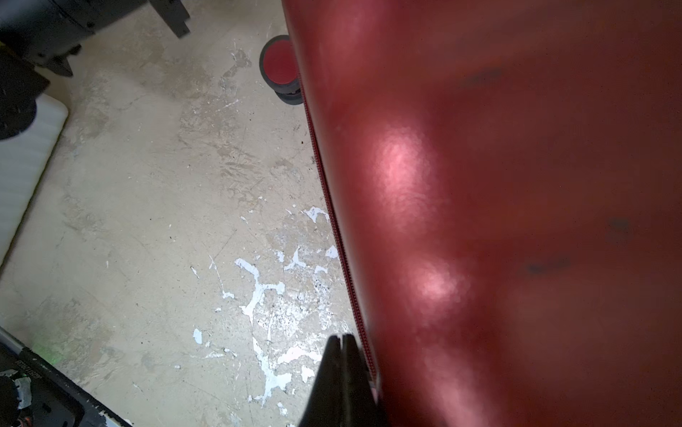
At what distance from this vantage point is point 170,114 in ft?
1.117

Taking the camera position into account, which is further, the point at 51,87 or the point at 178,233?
the point at 51,87

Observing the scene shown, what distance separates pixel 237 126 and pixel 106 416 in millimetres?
380

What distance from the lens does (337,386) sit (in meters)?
0.070

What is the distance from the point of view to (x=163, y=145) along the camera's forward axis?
1.103ft

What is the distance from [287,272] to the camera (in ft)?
0.950

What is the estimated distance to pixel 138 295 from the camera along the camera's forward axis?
315 mm

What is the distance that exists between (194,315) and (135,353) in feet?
0.305

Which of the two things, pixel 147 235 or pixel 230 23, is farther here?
pixel 230 23

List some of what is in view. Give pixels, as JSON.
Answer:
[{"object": "zipper band", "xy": [333, 218]}]

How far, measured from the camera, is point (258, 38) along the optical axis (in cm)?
33.4

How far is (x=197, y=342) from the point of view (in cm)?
29.6

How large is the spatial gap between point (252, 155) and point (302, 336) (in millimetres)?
217

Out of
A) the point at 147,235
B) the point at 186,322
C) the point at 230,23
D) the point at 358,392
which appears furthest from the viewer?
the point at 230,23

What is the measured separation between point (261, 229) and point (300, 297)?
91 millimetres

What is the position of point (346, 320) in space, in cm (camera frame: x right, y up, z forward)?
(0.7, -11.2, 27.4)

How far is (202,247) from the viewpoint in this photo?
1.016 ft

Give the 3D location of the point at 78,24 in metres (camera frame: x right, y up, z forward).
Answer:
(-0.210, 0.141, 0.190)
